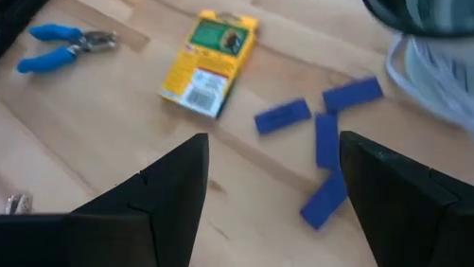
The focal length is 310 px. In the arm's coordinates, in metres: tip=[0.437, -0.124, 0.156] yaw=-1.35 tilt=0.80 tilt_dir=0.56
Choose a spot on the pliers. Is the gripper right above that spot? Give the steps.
Pliers: at (96, 41)
Going straight down, the gripper lands at: (328, 190)
Error right in the picture ≈ -0.259 m
Error up in the picture ≈ 0.180 m
Picture right, in the arm's axes = (cos(yaw), sin(yaw)) = (cos(-1.35), sin(-1.35)) = (0.219, -0.976)
Picture up, in the arm's axes = (-sin(yaw), cos(yaw)) = (0.976, 0.219)
Move = error right * picture right + error up * picture up = -0.259 * (0.219, -0.976) + 0.180 * (0.976, 0.219) = (0.119, 0.292) m
Target = tip + move = (0.437, -0.124) + (0.119, 0.292) = (0.556, 0.168) m
Distance to move = sqrt(0.119^2 + 0.292^2) = 0.315 m
Lined up (within 0.02 m)? 0.315 >= 0.02, so no
